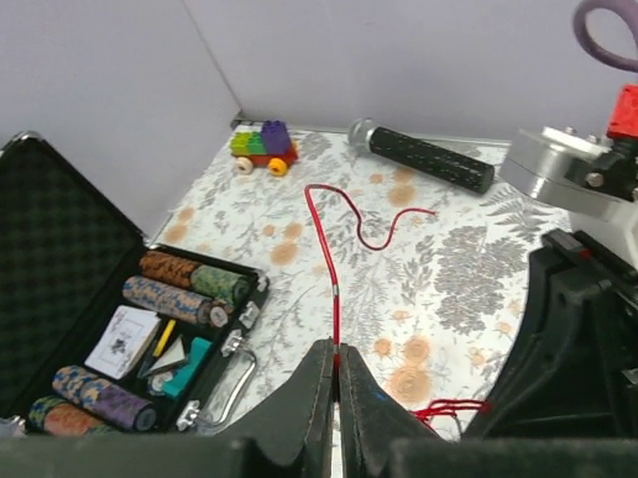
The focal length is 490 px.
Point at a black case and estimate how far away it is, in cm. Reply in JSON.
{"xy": [47, 251], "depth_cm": 60.5}
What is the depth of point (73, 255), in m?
0.632
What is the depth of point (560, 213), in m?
0.590
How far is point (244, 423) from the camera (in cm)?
8.6
